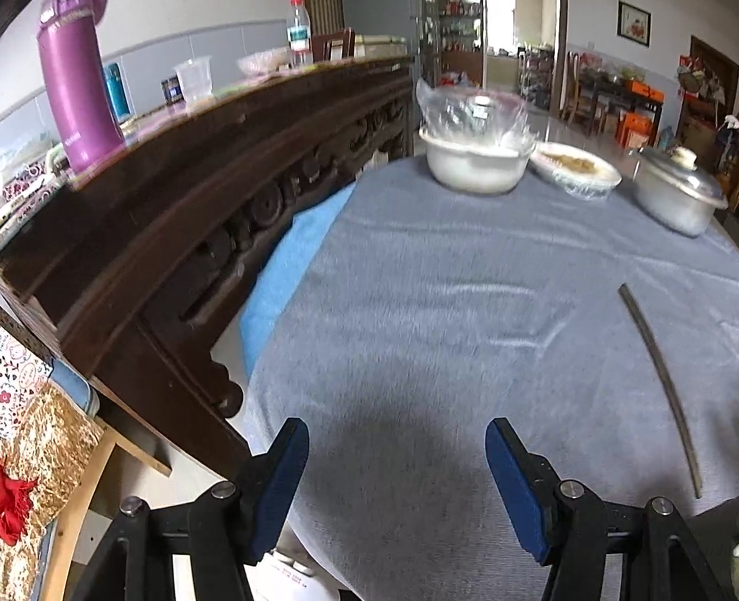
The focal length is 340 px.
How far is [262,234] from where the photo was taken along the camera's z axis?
1.293ft

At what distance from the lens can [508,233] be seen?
395 mm

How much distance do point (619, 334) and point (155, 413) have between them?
1.494ft

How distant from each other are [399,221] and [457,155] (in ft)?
0.435

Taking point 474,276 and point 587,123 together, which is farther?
point 587,123

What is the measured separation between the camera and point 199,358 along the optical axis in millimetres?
311

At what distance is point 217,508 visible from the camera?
0.063 m

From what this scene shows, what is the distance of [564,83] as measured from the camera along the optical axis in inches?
122.52

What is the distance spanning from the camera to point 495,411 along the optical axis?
228mm

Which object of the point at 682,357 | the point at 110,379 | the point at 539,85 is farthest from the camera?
the point at 539,85

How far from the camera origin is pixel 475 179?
451 millimetres

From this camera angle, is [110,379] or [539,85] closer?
[110,379]

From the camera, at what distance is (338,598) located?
385 mm

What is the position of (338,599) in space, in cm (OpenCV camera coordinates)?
(-6.4, 48.4, 38.4)

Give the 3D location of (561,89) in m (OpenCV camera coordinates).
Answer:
(2.416, -2.898, 3.218)

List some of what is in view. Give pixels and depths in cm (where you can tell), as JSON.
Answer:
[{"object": "plastic-covered white bowl", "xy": [475, 161], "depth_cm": 42.5}, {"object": "dark wooden sideboard", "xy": [189, 204], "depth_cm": 26.3}, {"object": "purple bottle", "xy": [78, 87]}, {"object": "covered dish", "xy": [578, 174], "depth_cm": 49.1}, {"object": "lidded metal pot", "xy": [678, 196]}]

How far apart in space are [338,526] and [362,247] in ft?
0.969

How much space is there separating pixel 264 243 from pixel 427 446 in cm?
30.1
